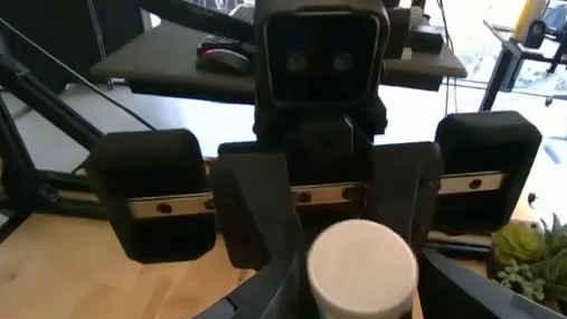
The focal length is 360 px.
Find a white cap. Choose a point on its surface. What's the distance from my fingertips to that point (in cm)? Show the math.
Where the fingertips would meet: pixel (364, 264), depth ≈ 10.9 cm
White cap: pixel (362, 266), depth ≈ 8.6 cm
Forward = object depth - fingertip depth = 8.6 - 10.9 = -2.3 cm
Right of the fingertips ≈ -0.2 cm
Down from the fingertips ≈ -0.3 cm
Distance = √(forward² + right² + down²) = √((-2.3)² + (-0.2)² + (-0.3)²) = 2.3 cm
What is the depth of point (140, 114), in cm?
74.7
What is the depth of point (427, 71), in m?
0.750
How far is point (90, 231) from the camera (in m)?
0.485
